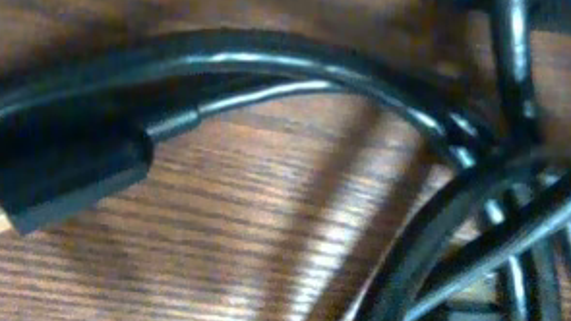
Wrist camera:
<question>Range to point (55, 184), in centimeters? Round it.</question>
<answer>Close to 9cm.</answer>
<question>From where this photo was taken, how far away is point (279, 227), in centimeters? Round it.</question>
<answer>That's 11cm.</answer>
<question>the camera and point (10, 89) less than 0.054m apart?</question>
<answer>no</answer>
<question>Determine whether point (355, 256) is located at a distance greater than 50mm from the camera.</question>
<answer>yes</answer>
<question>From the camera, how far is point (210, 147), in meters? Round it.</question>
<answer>Roughly 0.10m from the viewpoint.</answer>
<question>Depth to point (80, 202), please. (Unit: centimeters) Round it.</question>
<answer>Roughly 9cm.</answer>
